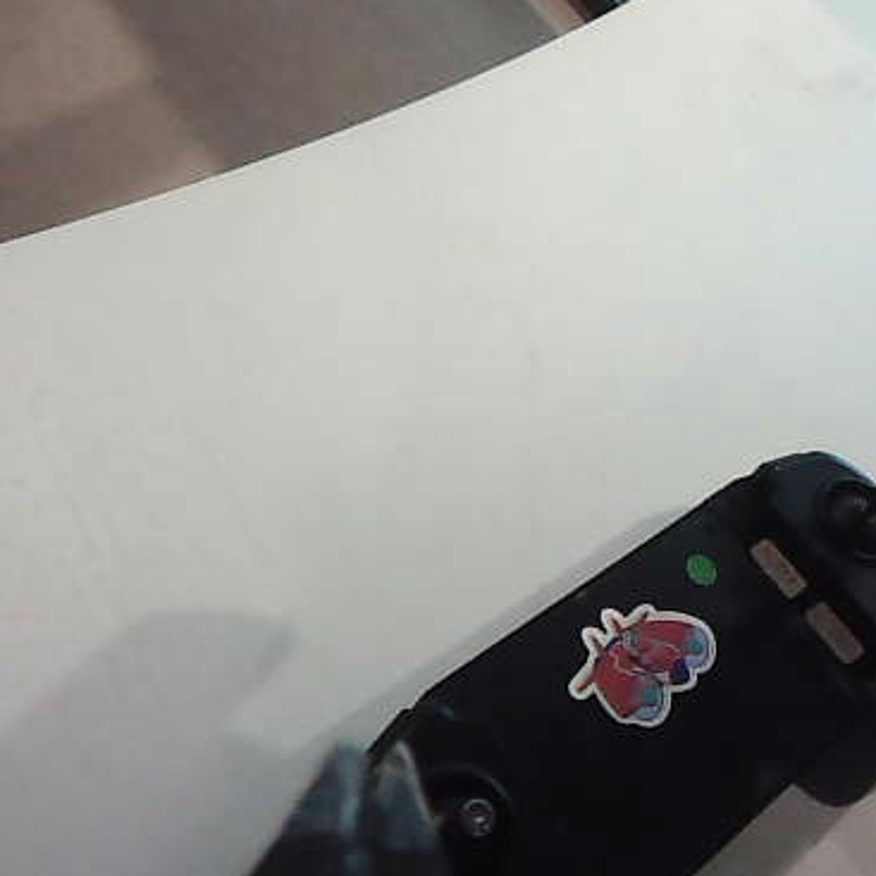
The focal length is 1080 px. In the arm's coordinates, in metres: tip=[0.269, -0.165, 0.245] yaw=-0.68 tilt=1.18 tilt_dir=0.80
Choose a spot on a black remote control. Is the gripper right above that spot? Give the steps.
Black remote control: pixel (784, 638)
Spot straight below the gripper: below the image
Gap right in the image ~ 0.154 m
Gap up in the image ~ 0.116 m
Image right, in the arm's axes = (cos(yaw), sin(yaw)) = (cos(-0.68), sin(-0.68)) = (0.778, -0.629)
Image up, in the arm's axes = (-sin(yaw), cos(yaw)) = (0.629, 0.778)
Move = gap right * image right + gap up * image up = 0.154 * (0.778, -0.629) + 0.116 * (0.629, 0.778) = (0.193, -0.007) m
New position = tip + move = (0.269, -0.165) + (0.193, -0.007) = (0.462, -0.172) m
Distance to move = sqrt(0.193**2 + (-0.007)**2) = 0.193 m
Lined up (within 0.02 m)? 0.193 >= 0.02, so no
